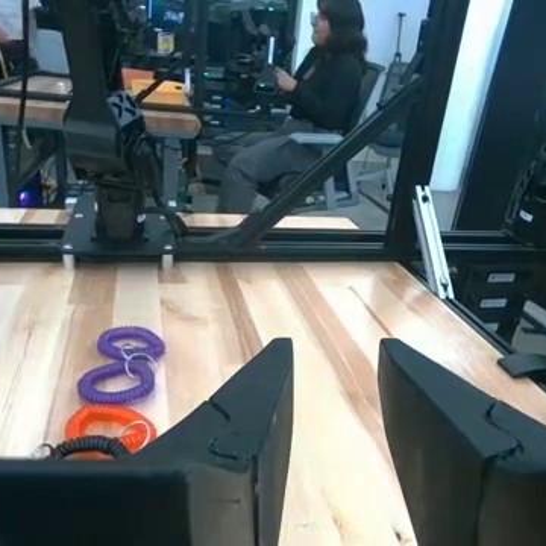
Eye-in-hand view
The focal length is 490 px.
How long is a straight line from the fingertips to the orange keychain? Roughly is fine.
28 centimeters

